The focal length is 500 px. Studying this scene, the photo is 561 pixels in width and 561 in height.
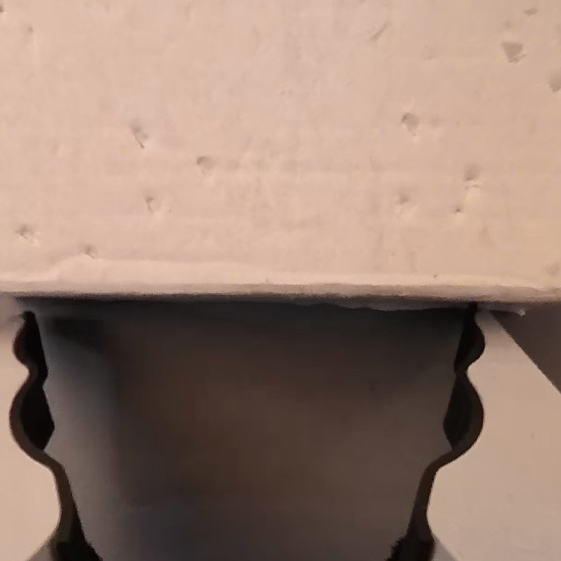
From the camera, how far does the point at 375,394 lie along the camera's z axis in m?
0.150

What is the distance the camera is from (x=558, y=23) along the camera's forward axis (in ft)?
0.331

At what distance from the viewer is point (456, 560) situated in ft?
0.207

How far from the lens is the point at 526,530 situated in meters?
0.068

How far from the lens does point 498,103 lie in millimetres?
100

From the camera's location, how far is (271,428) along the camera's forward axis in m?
0.149

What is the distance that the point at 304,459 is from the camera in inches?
5.85
